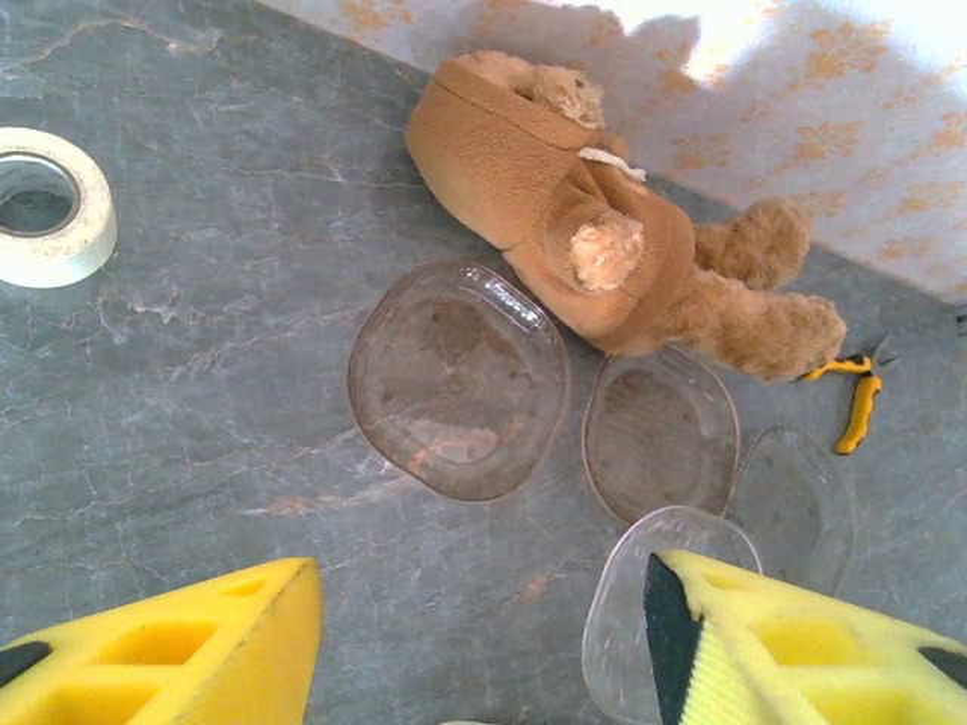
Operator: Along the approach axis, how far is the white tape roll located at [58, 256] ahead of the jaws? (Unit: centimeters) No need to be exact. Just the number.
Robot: 19
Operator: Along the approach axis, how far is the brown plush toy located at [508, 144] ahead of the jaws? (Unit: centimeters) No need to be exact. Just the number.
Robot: 29
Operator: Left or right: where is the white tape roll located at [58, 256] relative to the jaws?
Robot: left
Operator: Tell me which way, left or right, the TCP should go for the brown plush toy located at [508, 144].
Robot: right
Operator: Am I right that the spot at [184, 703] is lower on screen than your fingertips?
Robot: yes
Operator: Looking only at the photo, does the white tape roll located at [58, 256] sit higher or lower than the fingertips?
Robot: higher
